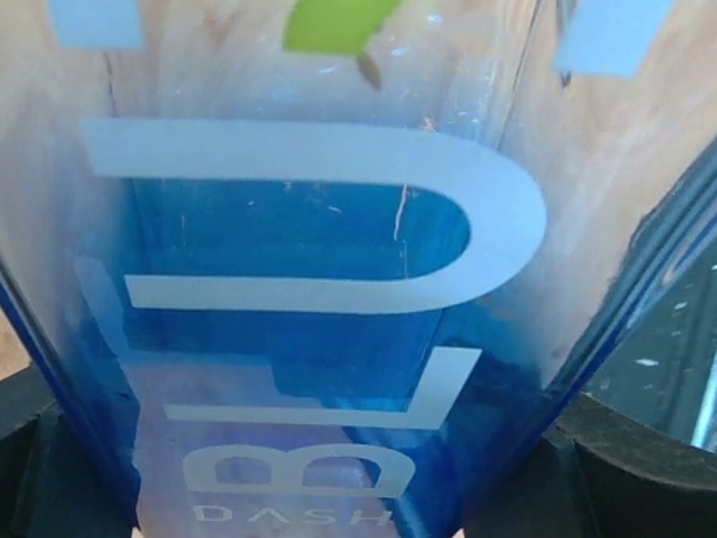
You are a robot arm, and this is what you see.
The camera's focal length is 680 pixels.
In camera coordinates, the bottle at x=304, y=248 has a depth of 6.3 cm.
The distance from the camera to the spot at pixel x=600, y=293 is 6.9 cm.
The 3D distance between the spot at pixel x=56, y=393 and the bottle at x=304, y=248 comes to 3.9 cm.
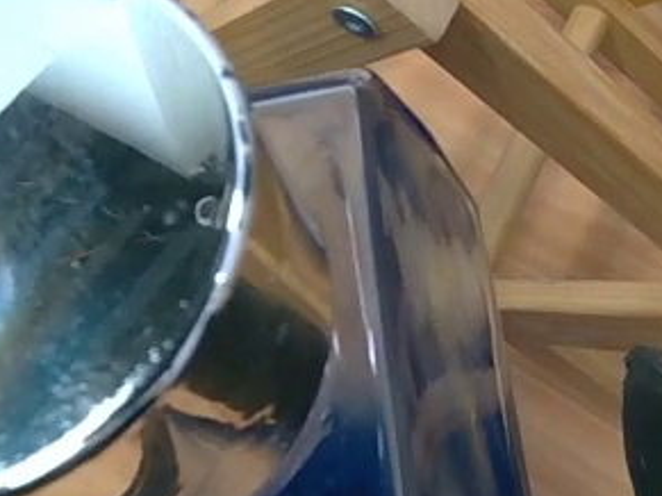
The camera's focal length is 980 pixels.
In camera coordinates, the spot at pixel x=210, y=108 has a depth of 6.2 cm.
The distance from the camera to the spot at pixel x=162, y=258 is 6.0 cm.
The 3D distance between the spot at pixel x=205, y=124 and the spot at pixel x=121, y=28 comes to 0.9 cm.
